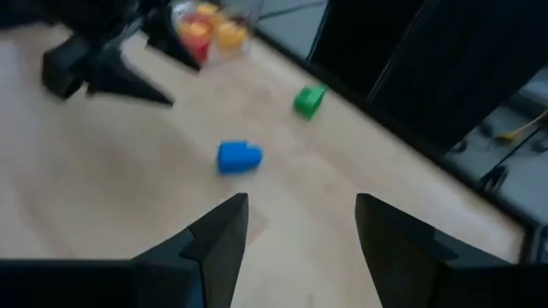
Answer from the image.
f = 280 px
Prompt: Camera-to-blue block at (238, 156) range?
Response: 37.3 cm.

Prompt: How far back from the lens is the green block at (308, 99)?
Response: 48.1 cm.

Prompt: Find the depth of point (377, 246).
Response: 8.6 cm.

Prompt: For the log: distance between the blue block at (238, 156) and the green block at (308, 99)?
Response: 18.1 cm.

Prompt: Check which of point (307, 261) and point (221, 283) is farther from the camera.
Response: Point (307, 261).

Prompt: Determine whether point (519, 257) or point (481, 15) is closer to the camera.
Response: Point (519, 257).

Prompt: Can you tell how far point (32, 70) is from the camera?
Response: 42.7 cm.

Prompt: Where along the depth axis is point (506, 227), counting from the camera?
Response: 43.9 cm.

